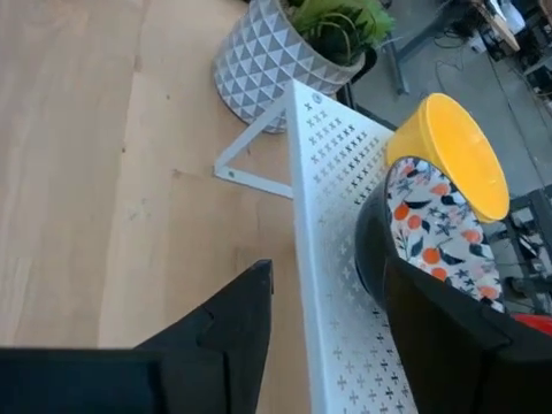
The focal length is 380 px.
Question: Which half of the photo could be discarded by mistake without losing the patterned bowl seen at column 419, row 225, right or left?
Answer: Left

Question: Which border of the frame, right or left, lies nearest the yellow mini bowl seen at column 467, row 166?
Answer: Right

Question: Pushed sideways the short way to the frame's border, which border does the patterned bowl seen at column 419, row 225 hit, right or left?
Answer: Right

